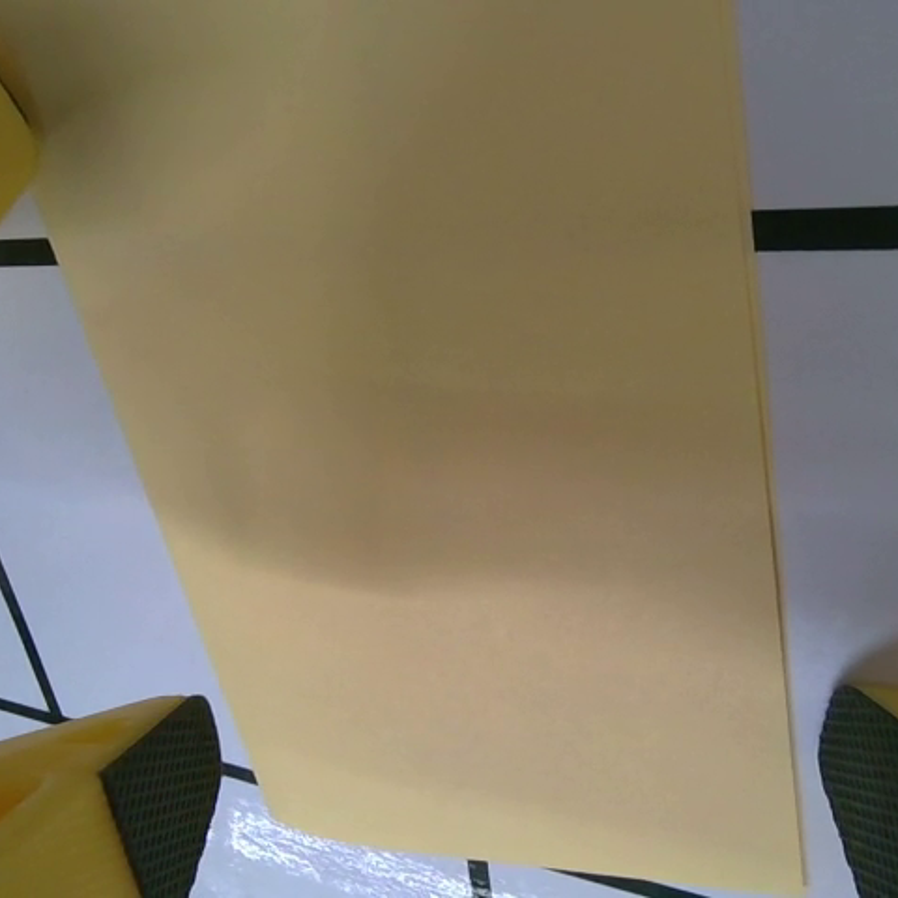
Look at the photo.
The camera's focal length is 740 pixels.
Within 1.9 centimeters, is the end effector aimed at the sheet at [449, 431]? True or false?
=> false
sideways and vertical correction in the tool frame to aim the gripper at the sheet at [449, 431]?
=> left by 0.4 inches, up by 1.3 inches
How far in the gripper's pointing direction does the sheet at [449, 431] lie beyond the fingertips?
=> 0.8 inches
